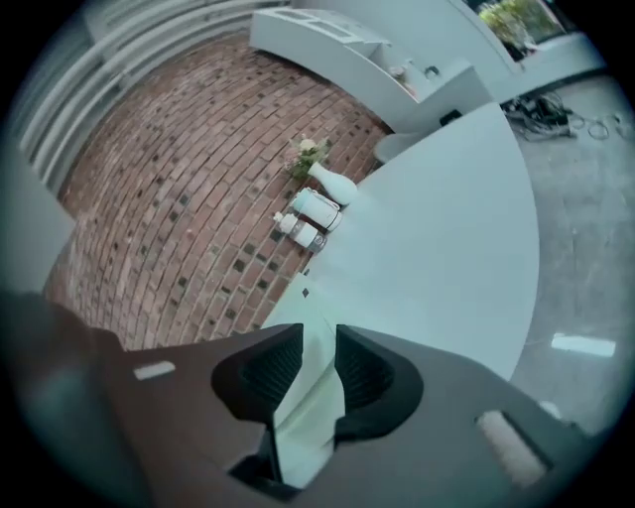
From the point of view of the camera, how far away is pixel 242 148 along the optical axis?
533mm

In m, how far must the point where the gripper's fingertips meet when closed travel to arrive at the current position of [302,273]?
0.49

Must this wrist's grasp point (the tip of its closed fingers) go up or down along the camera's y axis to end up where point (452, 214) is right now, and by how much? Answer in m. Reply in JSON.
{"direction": "up", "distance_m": 0.103}

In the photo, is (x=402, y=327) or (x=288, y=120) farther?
(x=288, y=120)

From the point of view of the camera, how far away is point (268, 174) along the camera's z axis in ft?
1.88

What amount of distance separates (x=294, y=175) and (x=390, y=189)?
0.43 meters

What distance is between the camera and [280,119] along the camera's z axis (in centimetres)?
57.8

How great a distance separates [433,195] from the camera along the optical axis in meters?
0.21

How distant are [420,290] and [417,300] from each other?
0.01 metres

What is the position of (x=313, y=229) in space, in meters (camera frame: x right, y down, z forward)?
(-0.024, -0.077, 0.523)

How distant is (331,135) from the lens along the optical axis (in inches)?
26.11

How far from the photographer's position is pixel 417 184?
26.0cm

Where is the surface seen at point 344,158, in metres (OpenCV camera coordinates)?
(0.127, -0.473, 0.685)

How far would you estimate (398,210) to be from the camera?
0.28 meters

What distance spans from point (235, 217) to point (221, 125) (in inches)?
18.34

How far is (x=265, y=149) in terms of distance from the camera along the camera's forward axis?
56.4 centimetres

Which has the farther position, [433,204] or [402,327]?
[433,204]

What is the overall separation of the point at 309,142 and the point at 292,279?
51.7 centimetres

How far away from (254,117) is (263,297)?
0.83 metres

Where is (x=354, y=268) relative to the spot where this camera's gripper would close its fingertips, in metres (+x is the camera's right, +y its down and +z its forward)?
(0.080, -0.017, 0.200)

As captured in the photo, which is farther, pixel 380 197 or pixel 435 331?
pixel 380 197

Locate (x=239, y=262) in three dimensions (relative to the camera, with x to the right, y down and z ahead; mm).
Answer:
(-312, 43, 542)

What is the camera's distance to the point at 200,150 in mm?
473

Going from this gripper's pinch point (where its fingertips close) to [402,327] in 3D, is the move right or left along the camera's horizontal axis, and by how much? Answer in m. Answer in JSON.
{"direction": "right", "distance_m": 0.106}

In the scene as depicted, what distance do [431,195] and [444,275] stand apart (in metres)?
0.15

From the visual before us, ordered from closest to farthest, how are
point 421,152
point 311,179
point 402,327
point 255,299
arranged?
point 402,327
point 421,152
point 255,299
point 311,179

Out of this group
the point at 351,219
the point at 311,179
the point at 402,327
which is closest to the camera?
the point at 402,327
